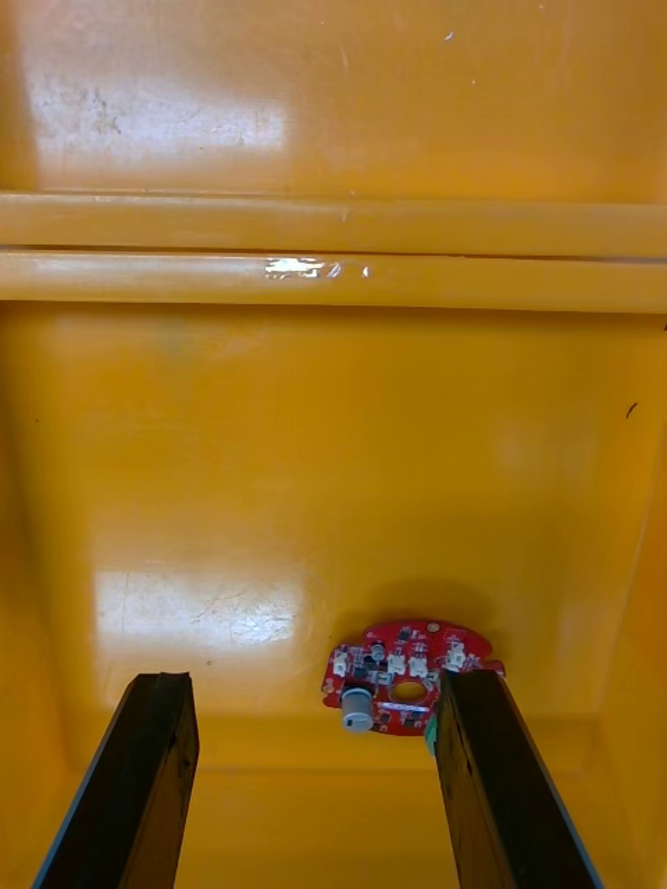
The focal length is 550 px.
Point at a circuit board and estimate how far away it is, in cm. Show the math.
Location: (403, 677)
Endpoints: (342, 718), (463, 628)
Apparent size = sqrt((463 - 342)^2 + (718 - 628)^2) = 151 px
Physical size ≈ 7.7 cm
Distance = focal length * physical size / apparent size = 550 * 7.7 / 151 = 28.0 cm
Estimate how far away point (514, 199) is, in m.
0.217
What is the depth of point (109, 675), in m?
0.294
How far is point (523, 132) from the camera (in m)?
0.210
